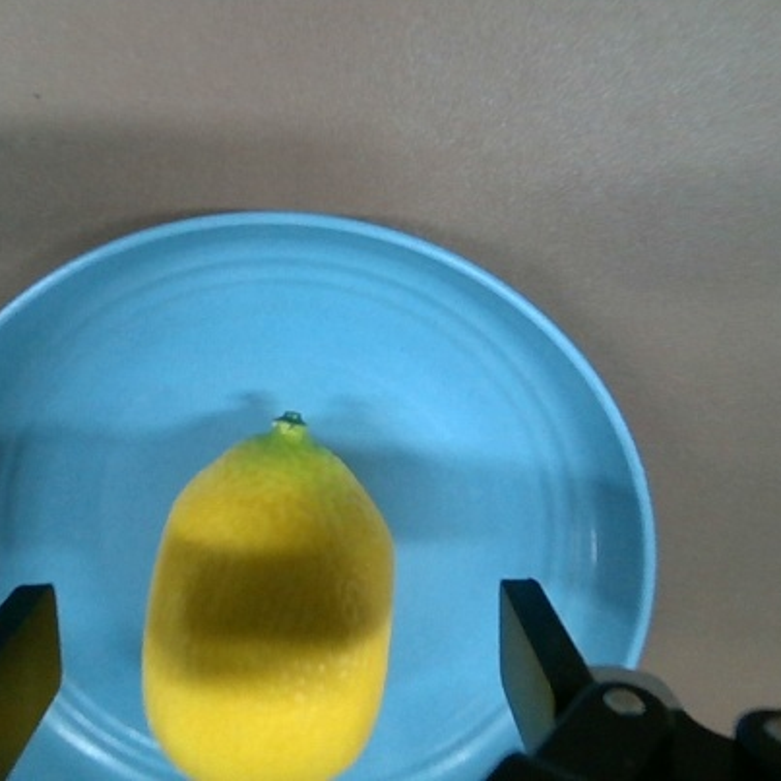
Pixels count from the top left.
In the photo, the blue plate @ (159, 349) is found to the left of the gripper.
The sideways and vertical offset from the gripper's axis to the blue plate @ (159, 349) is 32 millimeters to the left and 48 millimeters up.
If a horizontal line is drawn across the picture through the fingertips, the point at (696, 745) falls below it.
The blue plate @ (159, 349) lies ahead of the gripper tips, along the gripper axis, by 34 millimeters.
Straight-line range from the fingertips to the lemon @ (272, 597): 12 millimeters.
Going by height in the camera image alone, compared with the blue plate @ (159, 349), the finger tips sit lower.
